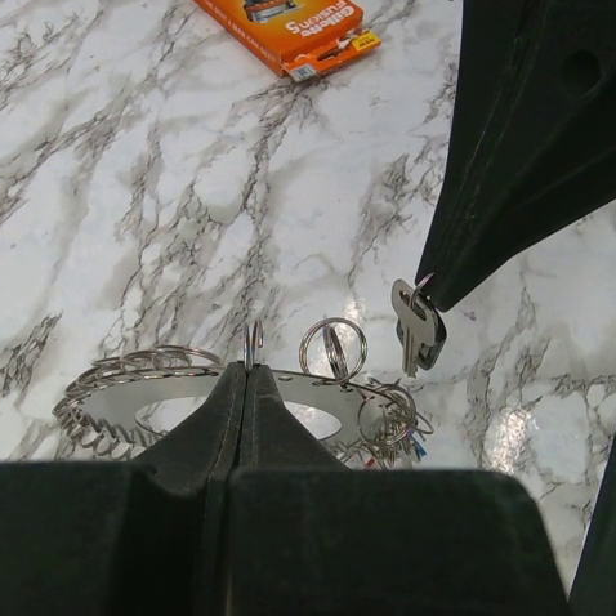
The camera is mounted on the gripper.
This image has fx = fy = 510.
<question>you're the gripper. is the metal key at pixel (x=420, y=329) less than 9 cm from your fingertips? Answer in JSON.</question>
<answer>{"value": true}</answer>
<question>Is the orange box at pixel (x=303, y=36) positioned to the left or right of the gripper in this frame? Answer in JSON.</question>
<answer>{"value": "right"}</answer>
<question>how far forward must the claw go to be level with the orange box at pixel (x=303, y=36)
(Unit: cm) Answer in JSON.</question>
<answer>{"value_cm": 42}</answer>
